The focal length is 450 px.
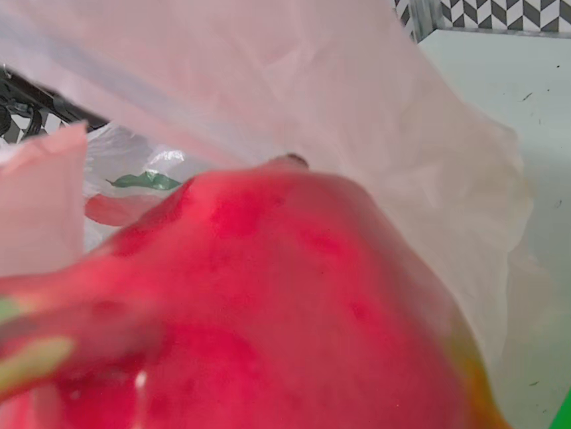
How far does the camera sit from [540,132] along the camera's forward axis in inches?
20.96

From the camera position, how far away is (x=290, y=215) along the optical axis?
0.07 m

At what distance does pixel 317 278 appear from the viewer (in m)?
0.06

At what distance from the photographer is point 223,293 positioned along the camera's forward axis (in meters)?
0.06

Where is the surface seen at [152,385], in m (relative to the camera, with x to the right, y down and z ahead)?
(-0.016, 0.020, 0.051)

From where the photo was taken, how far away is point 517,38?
2.222 feet

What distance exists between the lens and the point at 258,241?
64mm

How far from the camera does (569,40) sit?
64.4 centimetres

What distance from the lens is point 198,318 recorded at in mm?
55

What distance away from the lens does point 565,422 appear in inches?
8.45
